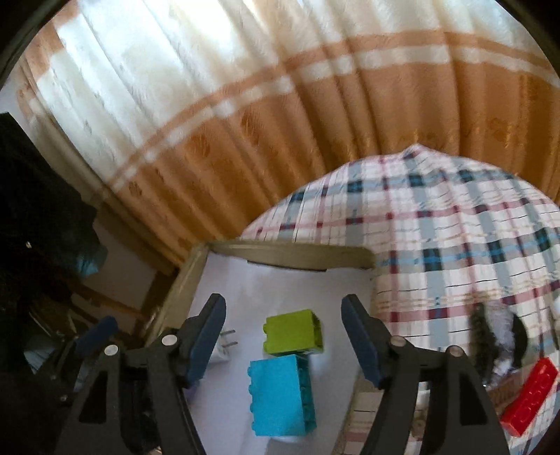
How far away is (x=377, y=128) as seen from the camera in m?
0.36

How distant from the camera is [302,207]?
0.27 metres

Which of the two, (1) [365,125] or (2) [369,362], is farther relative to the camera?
(1) [365,125]

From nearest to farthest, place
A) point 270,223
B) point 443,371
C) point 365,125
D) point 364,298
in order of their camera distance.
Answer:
point 443,371
point 364,298
point 270,223
point 365,125

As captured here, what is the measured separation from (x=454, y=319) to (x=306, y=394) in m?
0.14

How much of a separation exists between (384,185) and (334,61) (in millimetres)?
261

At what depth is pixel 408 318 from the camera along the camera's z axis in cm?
15.2

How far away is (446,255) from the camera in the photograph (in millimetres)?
163

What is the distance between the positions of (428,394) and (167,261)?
1364 millimetres

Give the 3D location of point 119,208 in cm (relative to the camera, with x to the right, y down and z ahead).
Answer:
(-75.7, -15.0, 78.2)

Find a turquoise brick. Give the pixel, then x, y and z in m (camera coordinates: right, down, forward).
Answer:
(280,399), at (-0.001, 0.109, 0.119)

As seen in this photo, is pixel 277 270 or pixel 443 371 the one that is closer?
pixel 443 371

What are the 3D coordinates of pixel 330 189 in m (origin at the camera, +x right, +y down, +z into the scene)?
(0.063, -0.067, 0.271)

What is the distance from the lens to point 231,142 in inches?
21.70

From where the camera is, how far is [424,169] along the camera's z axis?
222mm

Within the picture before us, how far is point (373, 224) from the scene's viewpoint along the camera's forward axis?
0.710ft

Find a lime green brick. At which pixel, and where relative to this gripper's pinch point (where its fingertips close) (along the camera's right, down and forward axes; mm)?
(293, 331), offset (7, 31, 20)

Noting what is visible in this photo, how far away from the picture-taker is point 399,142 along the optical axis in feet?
1.19

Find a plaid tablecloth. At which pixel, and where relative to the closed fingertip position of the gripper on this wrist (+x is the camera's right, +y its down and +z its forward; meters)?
[455,245], offset (0.169, -0.032, 0.032)

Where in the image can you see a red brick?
(529, 399)

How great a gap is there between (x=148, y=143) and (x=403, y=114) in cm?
67.3
